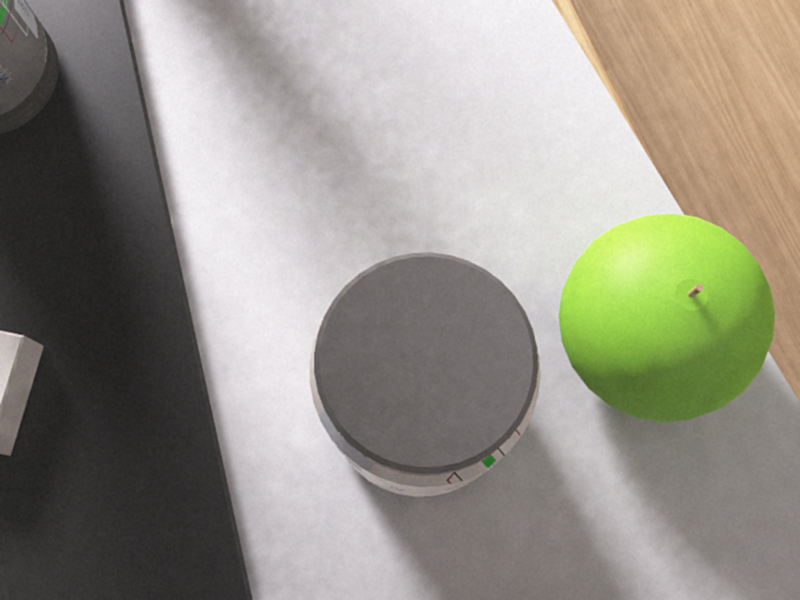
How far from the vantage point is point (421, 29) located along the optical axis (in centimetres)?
45.6

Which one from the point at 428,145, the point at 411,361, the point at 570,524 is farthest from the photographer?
the point at 428,145

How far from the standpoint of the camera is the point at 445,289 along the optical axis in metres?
0.316

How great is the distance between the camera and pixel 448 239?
43.2cm

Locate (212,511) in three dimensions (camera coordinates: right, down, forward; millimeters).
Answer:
(-76, 86, 392)

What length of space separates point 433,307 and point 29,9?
0.757ft

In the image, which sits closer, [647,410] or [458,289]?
[458,289]

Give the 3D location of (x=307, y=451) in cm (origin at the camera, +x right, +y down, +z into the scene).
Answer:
(-3.9, 6.4, 41.0)

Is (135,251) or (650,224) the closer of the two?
(650,224)

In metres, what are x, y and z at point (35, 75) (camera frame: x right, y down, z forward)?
(-0.157, -0.096, 0.416)

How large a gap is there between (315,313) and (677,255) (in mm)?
157

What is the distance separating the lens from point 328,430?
324mm

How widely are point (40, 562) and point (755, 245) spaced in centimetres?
97.4

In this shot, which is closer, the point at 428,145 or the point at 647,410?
the point at 647,410

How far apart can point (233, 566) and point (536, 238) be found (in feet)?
0.623

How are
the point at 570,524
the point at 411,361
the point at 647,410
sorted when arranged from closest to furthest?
the point at 411,361
the point at 647,410
the point at 570,524

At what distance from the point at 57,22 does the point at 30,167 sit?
0.233 feet

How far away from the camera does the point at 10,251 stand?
1.371 feet

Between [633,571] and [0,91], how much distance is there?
0.329 m

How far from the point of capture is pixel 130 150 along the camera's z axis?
16.88 inches

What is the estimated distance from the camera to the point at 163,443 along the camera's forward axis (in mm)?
398

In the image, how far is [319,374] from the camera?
1.016 feet

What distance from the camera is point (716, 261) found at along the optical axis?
0.353 m
